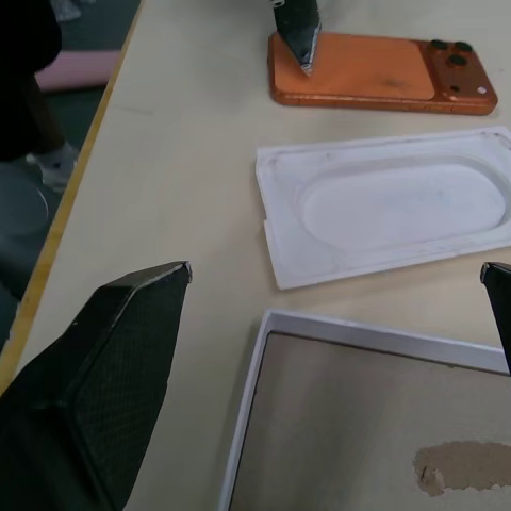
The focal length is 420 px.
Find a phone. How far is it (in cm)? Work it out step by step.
Location: (363, 82)
Edge pixels: (268, 66), (487, 78)
Span in the image = √((487 − 268)² + (78 − 66)²) = 219 px
Real span ≈ 15.3 cm
Depth = focal length × real span / span in the image = 420 × 15.3 / 219 = 29.3 cm
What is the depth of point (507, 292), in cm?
9.2
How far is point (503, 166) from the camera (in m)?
0.265
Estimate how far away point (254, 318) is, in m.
0.188
